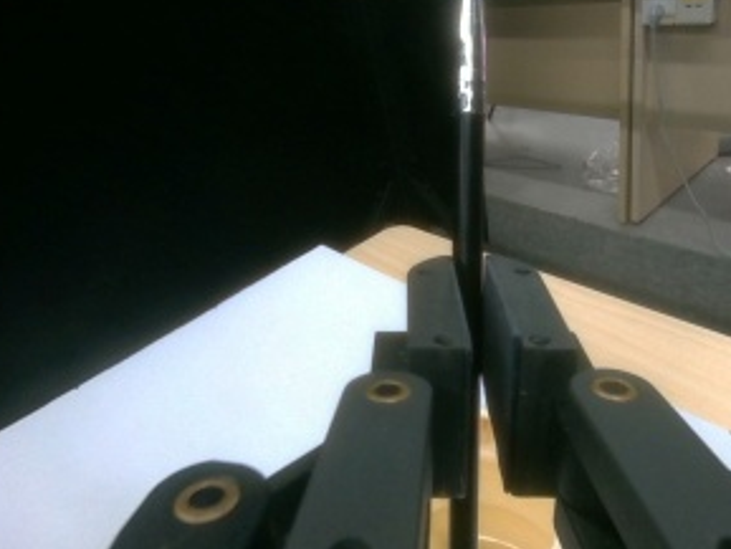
1. Which one is more distant from the lens: the point at [600, 239] or the point at [345, 469]?
the point at [600, 239]
2. Which would the camera see as farther away: the point at [405, 431] or the point at [147, 373]?
the point at [147, 373]
3. Looking from the camera, how much further away is the point at [593, 122] than the point at [603, 175], in feet?
1.5 feet
4. Camera-to-point at [658, 127] range, in feet?
5.2 feet
